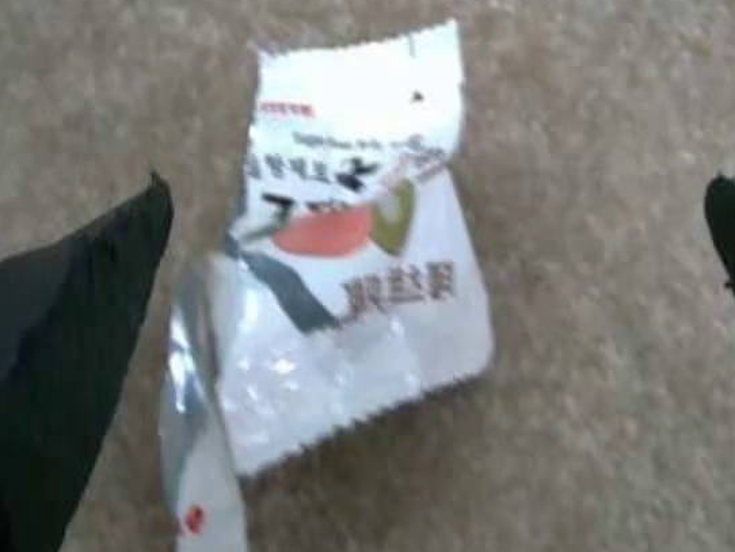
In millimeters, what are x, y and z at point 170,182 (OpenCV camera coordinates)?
(-46, -17, 154)

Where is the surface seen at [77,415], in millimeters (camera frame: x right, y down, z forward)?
(-40, 14, 93)

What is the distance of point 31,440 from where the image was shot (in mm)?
82

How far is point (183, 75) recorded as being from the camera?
0.161 meters

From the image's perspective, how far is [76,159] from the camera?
15.5 centimetres

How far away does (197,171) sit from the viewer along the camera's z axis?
15.5 centimetres

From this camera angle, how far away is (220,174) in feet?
0.509

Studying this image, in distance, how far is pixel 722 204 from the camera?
115 mm

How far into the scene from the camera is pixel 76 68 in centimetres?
16.1

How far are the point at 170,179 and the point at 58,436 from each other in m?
0.074

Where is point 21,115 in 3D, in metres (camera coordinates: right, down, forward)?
(-0.082, -0.029, 0.157)

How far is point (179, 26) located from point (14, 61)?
1.57 inches

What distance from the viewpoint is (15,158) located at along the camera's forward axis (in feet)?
0.505

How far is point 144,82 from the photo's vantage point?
160 mm

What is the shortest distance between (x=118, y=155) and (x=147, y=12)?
3.1 cm
